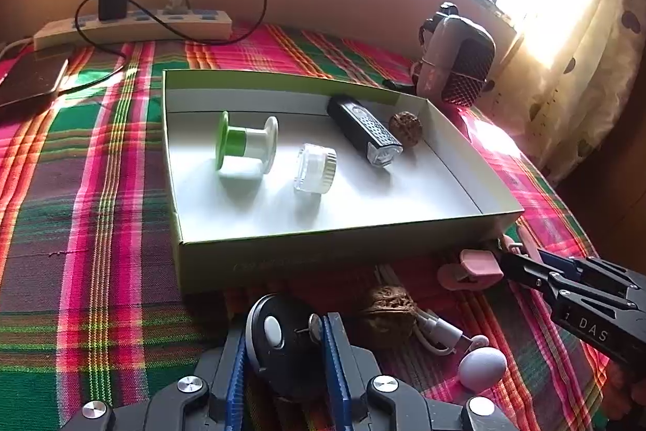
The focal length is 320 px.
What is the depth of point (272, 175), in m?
0.191
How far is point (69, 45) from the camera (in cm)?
25.4
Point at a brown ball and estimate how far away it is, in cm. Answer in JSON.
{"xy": [404, 123], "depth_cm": 24.2}
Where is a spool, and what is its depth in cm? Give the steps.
Pixel: (243, 142)
Opposite edges: (216, 139), (276, 145)
Span in pixels = √((276 − 216)² + (145 − 139)²) = 60 px
Real span ≈ 3.2 cm
Distance from the camera = focal length × real span ÷ span in pixels = 320 × 3.2 ÷ 60 = 17.1 cm
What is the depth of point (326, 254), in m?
0.139
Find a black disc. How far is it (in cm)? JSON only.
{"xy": [289, 368], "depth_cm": 10.3}
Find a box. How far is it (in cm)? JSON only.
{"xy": [234, 238], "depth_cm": 11.1}
